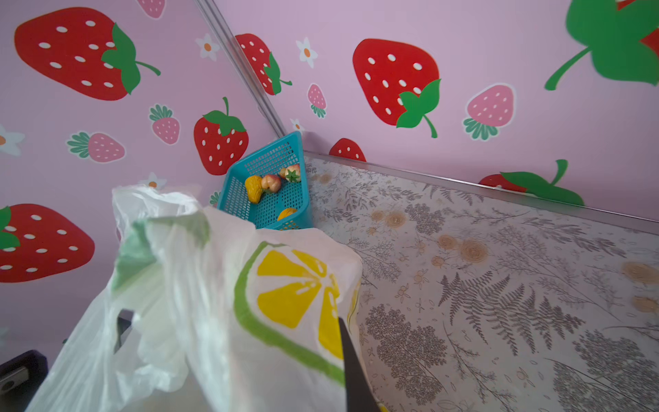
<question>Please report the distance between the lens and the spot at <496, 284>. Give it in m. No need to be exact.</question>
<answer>0.34 m</answer>
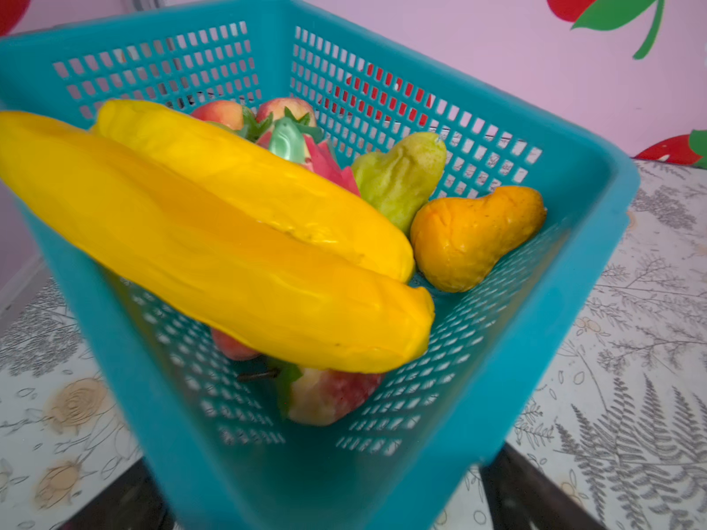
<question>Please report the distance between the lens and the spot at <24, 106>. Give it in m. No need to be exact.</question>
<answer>0.19 m</answer>
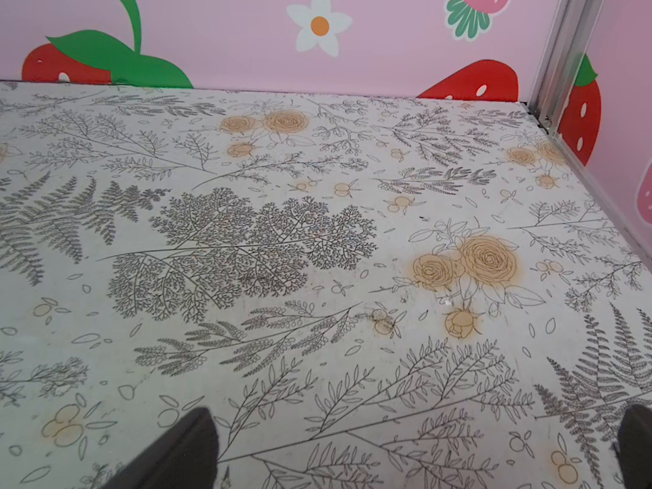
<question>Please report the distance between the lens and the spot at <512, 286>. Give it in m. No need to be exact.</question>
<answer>0.25 m</answer>
